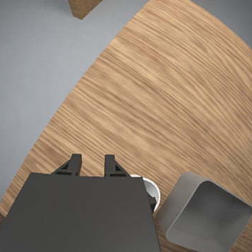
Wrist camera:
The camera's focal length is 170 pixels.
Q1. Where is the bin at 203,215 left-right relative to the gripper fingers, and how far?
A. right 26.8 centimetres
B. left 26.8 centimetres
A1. A. right 26.8 centimetres

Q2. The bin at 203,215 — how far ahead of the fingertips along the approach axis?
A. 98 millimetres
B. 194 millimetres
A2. A. 98 millimetres

